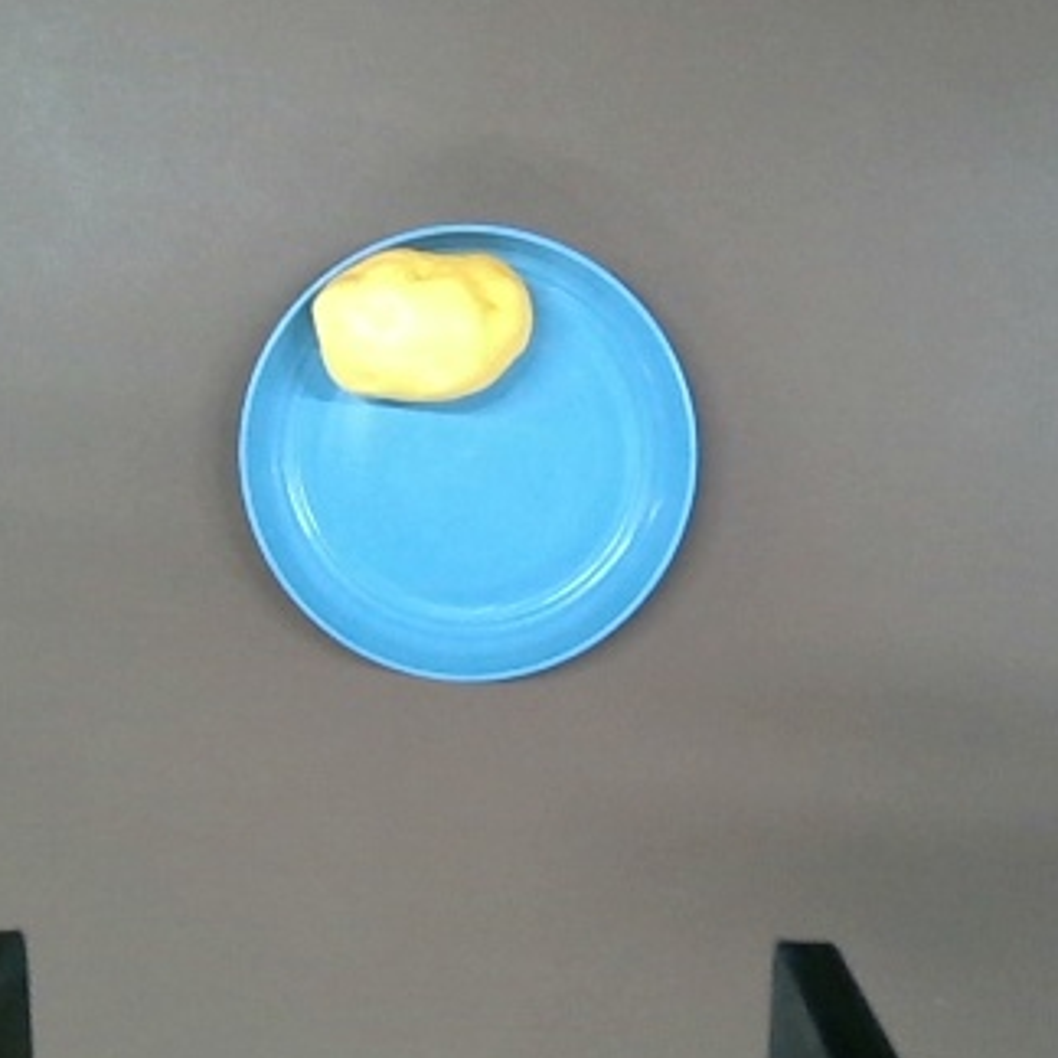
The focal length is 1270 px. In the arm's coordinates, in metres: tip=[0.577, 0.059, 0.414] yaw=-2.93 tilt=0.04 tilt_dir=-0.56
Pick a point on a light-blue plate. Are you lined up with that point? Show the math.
Light-blue plate: pixel (468, 540)
Where the gripper would land: (485, 555)
Offset right in the image ≈ -0.008 m
Offset up in the image ≈ 0.008 m
Image right, in the arm's axes = (cos(yaw), sin(yaw)) = (cos(-2.93), sin(-2.93)) = (-0.978, -0.210)
Image up, in the arm's axes = (-sin(yaw), cos(yaw)) = (0.210, -0.978)
Move = offset right · image right + offset up · image up = -0.008 · (-0.978, -0.210) + 0.008 · (0.210, -0.978) = (0.010, -0.006) m
Target = tip + move = (0.577, 0.059) + (0.010, -0.006) = (0.587, 0.053) m
Length of the move = √(0.010² + (-0.006)²) = 0.012 m
Lined up (within 0.02 m)? 0.012 < 0.02, so yes
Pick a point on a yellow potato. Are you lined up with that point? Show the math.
Yellow potato: pixel (416, 321)
Where the gripper would land: (485, 555)
Offset right in the image ≈ -0.026 m
Offset up in the image ≈ 0.103 m
Image right, in the arm's axes = (cos(yaw), sin(yaw)) = (cos(-2.93), sin(-2.93)) = (-0.978, -0.210)
Image up, in the arm's axes = (-sin(yaw), cos(yaw)) = (0.210, -0.978)
Move = offset right · image right + offset up · image up = -0.026 · (-0.978, -0.210) + 0.103 · (0.210, -0.978) = (0.047, -0.095) m
Target = tip + move = (0.577, 0.059) + (0.047, -0.095) = (0.624, -0.036) m
Length of the move = √(0.047² + (-0.095)²) = 0.106 m
Lined up (within 0.02 m)? 0.106 ≥ 0.02, so no
